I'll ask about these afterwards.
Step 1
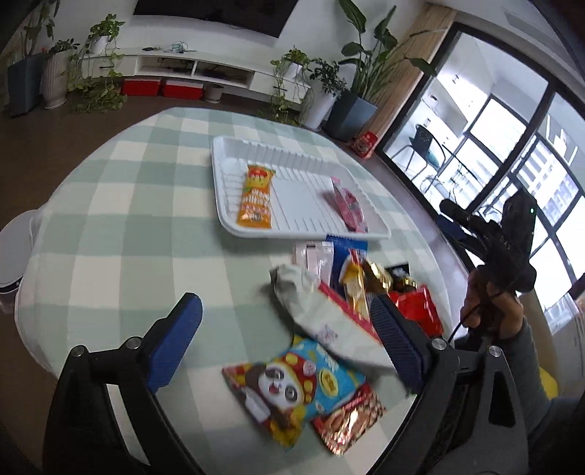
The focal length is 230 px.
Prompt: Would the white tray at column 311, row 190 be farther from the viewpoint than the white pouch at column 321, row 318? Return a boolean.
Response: True

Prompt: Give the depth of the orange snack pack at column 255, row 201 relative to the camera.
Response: 11.0 inches

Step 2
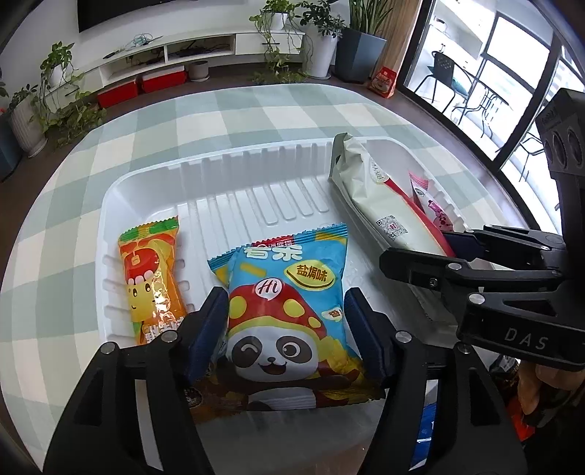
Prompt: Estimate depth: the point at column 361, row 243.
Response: 6.5 inches

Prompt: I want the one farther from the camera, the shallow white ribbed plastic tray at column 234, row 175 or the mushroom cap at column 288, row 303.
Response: The shallow white ribbed plastic tray

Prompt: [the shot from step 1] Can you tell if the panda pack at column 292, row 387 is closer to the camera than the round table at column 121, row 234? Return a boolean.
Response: True

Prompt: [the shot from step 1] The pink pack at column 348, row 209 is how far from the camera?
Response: 14.0 inches

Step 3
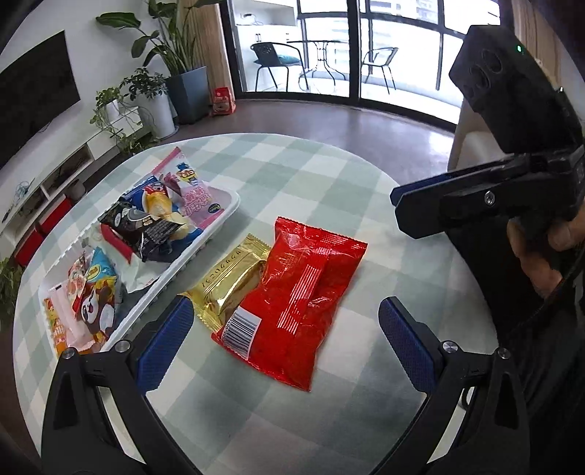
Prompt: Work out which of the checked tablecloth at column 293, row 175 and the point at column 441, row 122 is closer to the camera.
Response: The checked tablecloth at column 293, row 175

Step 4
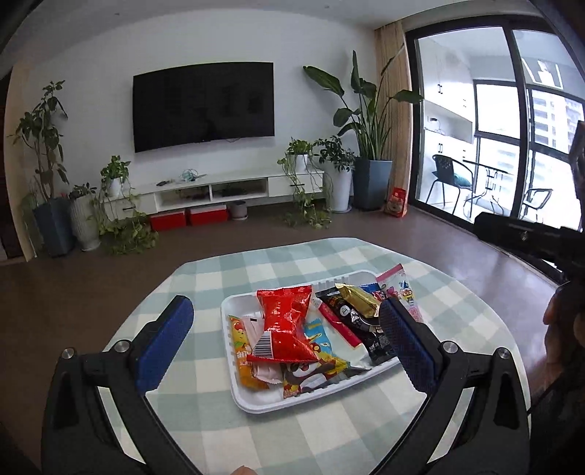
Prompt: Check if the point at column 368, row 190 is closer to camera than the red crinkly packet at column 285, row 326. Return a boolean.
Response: False

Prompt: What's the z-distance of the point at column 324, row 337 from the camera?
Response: 10.4 inches

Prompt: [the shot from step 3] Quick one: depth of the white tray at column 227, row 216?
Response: 8.6 inches

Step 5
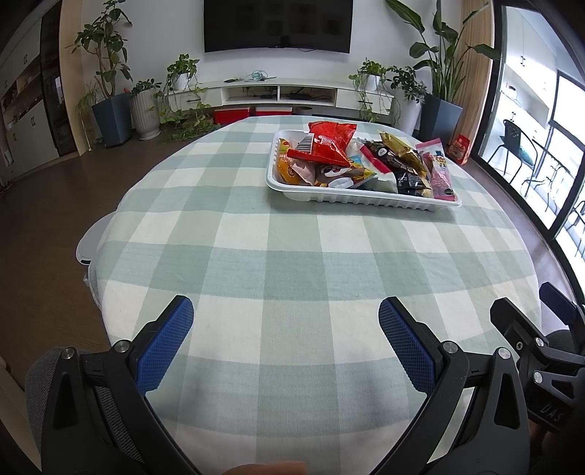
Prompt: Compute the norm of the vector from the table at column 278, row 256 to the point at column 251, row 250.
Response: 1.1 inches

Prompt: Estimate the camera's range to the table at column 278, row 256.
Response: 8.6 inches

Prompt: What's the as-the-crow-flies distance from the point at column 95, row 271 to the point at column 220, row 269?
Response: 6.8 inches

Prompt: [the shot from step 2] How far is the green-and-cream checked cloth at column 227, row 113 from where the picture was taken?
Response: 9.4 inches

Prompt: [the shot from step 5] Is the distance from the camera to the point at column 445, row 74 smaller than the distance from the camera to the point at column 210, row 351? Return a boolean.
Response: False

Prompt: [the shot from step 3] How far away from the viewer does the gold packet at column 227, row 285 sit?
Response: 6.9 inches

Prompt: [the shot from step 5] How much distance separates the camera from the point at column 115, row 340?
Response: 5.5 inches

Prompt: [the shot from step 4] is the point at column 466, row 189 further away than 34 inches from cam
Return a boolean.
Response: True

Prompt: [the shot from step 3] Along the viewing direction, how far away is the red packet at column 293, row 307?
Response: 5.8 inches

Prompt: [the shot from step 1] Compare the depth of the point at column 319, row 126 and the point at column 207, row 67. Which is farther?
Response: The point at column 319, row 126

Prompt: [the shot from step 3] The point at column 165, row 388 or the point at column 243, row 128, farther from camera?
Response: The point at column 243, row 128

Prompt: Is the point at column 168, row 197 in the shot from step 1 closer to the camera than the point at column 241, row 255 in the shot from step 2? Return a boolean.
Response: False

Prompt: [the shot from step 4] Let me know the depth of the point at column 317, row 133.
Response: 85.5 inches

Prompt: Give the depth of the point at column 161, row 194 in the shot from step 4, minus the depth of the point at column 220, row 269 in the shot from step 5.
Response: 63.0 inches

